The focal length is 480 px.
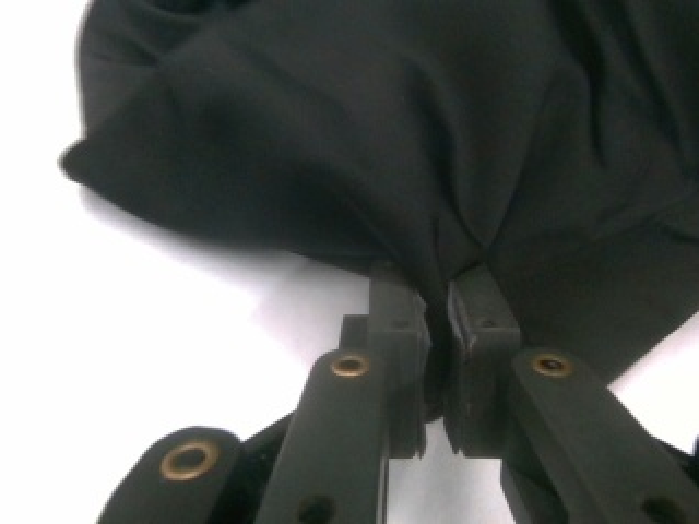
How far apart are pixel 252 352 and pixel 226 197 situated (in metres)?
0.038

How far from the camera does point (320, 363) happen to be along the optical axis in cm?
7.1

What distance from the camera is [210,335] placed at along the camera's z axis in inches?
4.52

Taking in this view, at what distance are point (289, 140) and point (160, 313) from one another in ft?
0.176

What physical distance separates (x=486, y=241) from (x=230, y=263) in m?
0.059

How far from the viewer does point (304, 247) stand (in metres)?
0.098

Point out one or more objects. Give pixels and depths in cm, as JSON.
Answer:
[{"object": "black cloth", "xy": [440, 132], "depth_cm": 10.4}]

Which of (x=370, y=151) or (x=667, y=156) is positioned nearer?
(x=370, y=151)

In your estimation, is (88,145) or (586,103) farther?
(586,103)

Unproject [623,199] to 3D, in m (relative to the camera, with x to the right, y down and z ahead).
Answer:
(0.073, -0.017, 0.121)

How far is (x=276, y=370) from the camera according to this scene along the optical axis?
0.361ft

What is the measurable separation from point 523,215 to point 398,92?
0.131 feet

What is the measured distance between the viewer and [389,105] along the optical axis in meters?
0.101

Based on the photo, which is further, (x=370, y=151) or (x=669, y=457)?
(x=370, y=151)

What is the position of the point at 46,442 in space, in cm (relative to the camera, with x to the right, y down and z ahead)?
(-6.1, 3.6, 9.9)

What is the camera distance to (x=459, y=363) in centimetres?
7.7

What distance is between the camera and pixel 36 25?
0.152 m

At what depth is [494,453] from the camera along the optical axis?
78mm
